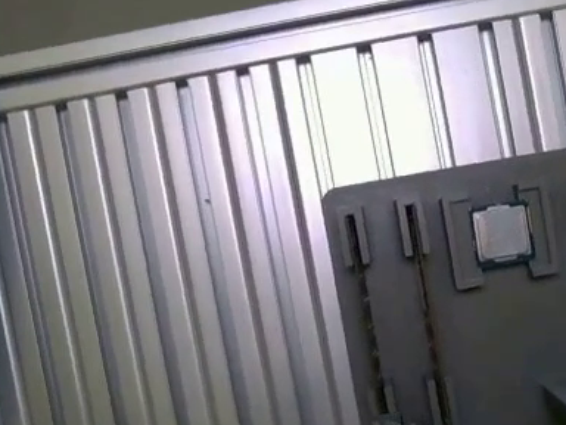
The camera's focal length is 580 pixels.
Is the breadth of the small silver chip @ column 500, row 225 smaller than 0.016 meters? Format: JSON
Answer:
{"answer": false}
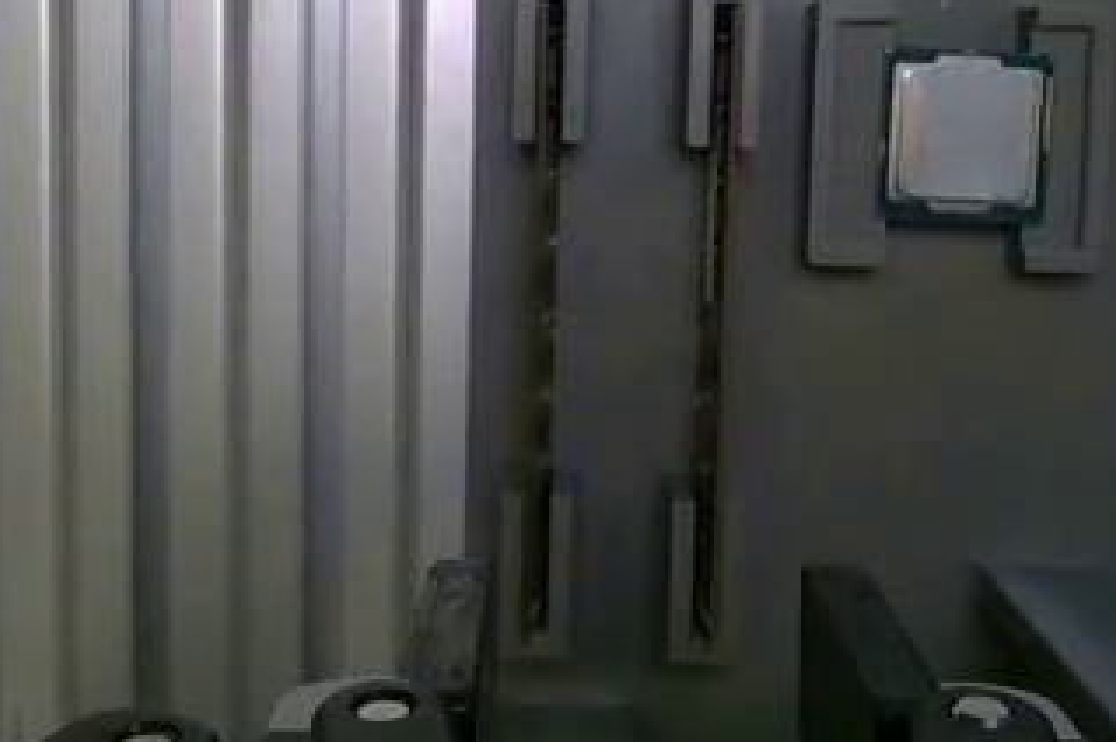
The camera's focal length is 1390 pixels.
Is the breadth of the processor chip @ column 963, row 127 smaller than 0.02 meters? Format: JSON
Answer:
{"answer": false}
